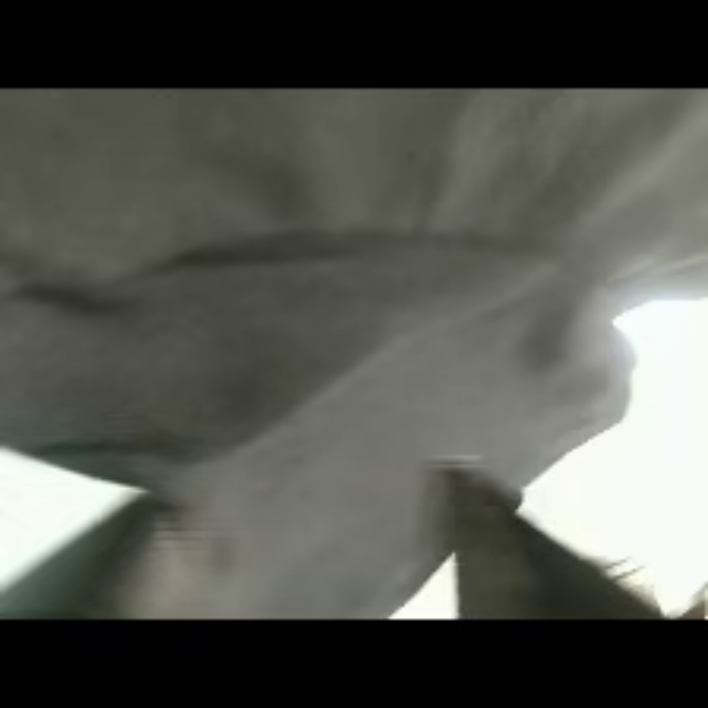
Please tell me the depth of the spot at [671, 327] as seen from the camera. Measure in cm. Digits only.

29

Tell me how far into the scene the spot at [690, 355] sits, measured from the camera. Measure in cm. Digits only.

31

How far is the spot at [690, 355] to the spot at [703, 355]? Measure in cm. Digits only.

1

Estimate depth: the spot at [700, 336]. Measure in cm. Digits only.

31

Using depth, how far is the spot at [684, 406] from the spot at [671, 327]? Measure in cm. Digits only.

7

